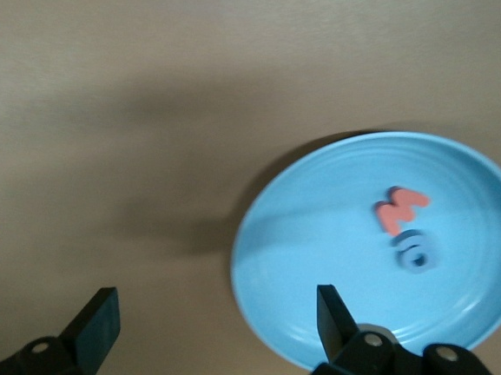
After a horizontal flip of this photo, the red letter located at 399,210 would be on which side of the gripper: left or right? left
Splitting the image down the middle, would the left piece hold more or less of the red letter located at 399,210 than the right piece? less
